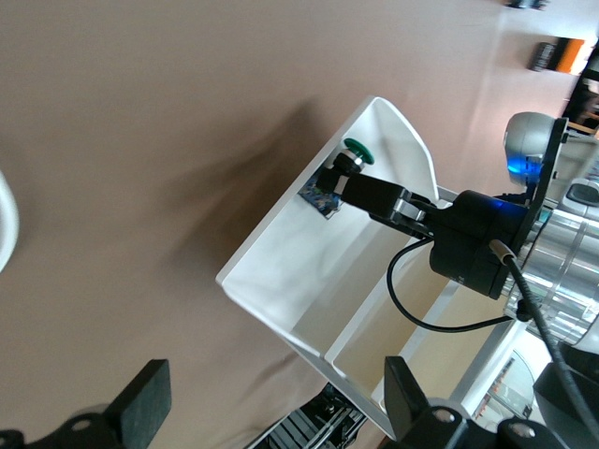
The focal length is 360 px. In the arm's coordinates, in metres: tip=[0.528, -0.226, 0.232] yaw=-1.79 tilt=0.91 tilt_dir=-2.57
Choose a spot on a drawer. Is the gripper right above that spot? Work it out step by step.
Drawer: at (309, 271)
Going straight down, the gripper lands at: (98, 176)
Error right in the image ≈ 0.169 m
Error up in the image ≈ -0.172 m
Image right, in the arm's axes = (cos(yaw), sin(yaw)) = (cos(-1.79), sin(-1.79)) = (-0.217, -0.976)
Image up, in the arm's axes = (-sin(yaw), cos(yaw)) = (0.976, -0.217)
Move = error right × image right + error up × image up = 0.169 × (-0.217, -0.976) + (-0.172) × (0.976, -0.217) = (-0.205, -0.128) m
Target = tip + move = (0.528, -0.226) + (-0.205, -0.128) = (0.323, -0.354) m
Distance to move = √((-0.205)² + (-0.128)²) = 0.242 m
Lined up (within 0.02 m)? 0.242 ≥ 0.02, so no
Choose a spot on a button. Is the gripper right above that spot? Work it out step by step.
Button: at (356, 151)
Going straight down, the gripper lands at: (98, 176)
Error right in the image ≈ 0.211 m
Error up in the image ≈ -0.015 m (measured parallel to the ground, though from here the point appears above the landing spot)
Image right, in the arm's axes = (cos(yaw), sin(yaw)) = (cos(-1.79), sin(-1.79)) = (-0.217, -0.976)
Image up, in the arm's axes = (-sin(yaw), cos(yaw)) = (0.976, -0.217)
Move = error right × image right + error up × image up = 0.211 × (-0.217, -0.976) + (-0.015) × (0.976, -0.217) = (-0.060, -0.203) m
Target = tip + move = (0.528, -0.226) + (-0.060, -0.203) = (0.468, -0.429) m
Distance to move = √((-0.060)² + (-0.203)²) = 0.212 m
Lined up (within 0.02 m)? 0.212 ≥ 0.02, so no
